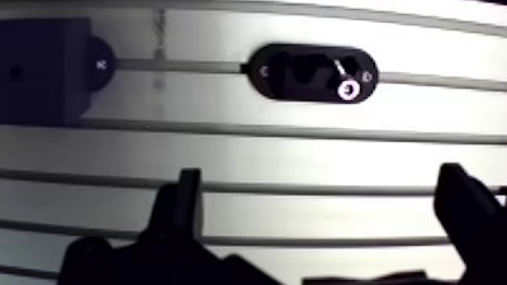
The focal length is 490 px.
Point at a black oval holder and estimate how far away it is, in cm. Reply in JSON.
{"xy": [313, 74], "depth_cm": 35.4}
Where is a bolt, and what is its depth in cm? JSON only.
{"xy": [346, 84], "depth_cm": 34.3}
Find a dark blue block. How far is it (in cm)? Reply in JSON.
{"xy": [24, 71], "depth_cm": 31.3}
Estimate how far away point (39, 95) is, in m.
0.32
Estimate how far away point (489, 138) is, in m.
0.41
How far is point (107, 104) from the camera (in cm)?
38.9
